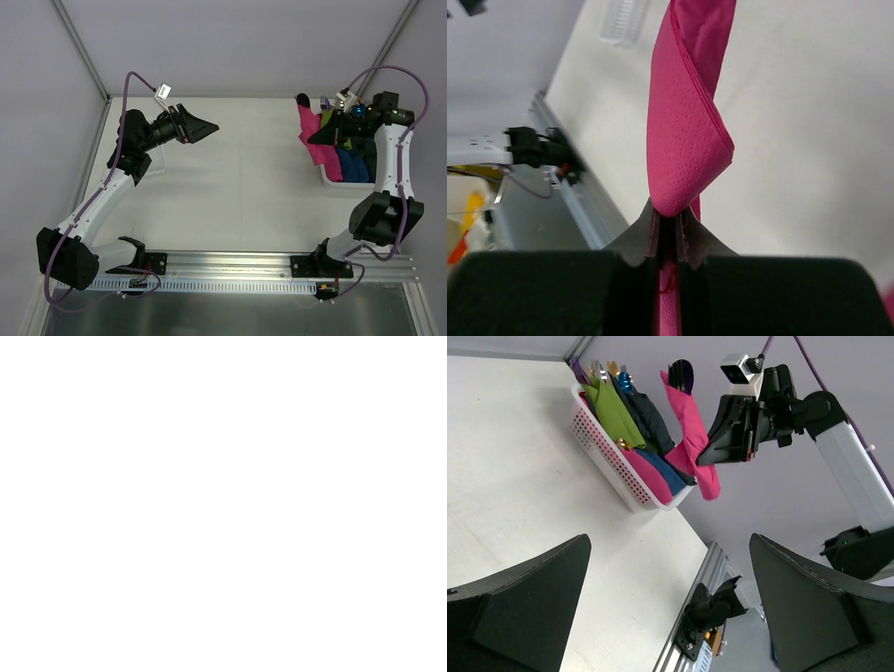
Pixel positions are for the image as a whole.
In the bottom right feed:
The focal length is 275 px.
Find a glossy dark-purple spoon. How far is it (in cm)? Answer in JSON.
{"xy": [686, 375], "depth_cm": 38.0}
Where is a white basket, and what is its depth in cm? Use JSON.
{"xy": [615, 464], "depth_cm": 62.8}
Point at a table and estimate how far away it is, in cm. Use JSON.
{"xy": [518, 463], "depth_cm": 51.4}
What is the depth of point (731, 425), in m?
0.412
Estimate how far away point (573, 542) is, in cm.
12.8
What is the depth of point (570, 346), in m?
0.802
